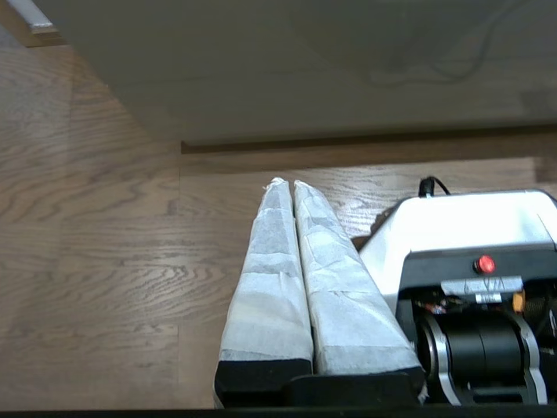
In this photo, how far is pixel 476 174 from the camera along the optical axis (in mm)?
937

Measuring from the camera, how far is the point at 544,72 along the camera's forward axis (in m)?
0.662

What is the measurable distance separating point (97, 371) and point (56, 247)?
316mm

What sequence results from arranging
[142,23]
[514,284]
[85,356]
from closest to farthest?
[142,23], [514,284], [85,356]

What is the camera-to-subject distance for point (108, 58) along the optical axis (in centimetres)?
54.1

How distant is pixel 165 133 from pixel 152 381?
0.558 meters

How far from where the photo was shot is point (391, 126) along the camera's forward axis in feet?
2.789

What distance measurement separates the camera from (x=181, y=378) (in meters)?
0.836

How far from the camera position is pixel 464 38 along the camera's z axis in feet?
1.826

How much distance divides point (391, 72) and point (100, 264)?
0.759 meters

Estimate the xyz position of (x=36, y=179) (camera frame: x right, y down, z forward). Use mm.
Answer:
(-627, -77, 943)

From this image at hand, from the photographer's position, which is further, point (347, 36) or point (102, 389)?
point (102, 389)

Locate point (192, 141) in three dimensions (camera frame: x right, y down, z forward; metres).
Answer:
(-0.207, -0.160, 0.899)

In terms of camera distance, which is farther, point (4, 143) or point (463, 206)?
point (4, 143)

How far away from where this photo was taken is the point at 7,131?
0.974 meters

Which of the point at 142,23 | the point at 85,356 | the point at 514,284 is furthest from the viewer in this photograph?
the point at 85,356

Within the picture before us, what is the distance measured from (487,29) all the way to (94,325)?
947 mm

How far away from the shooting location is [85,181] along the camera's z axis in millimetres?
940

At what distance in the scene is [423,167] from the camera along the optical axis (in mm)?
941

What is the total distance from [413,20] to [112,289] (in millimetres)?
814

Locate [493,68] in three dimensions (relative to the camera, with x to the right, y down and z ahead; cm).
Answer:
(35.1, -23.0, 63.9)

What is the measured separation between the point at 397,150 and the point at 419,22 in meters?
0.455

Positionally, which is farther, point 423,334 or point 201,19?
point 423,334
